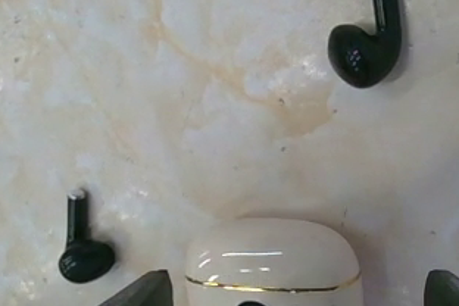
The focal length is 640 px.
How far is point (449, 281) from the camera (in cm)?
13.4
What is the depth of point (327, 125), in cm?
18.0
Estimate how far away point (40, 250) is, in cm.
23.8
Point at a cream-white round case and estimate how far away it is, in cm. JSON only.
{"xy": [274, 275], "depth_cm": 17.4}
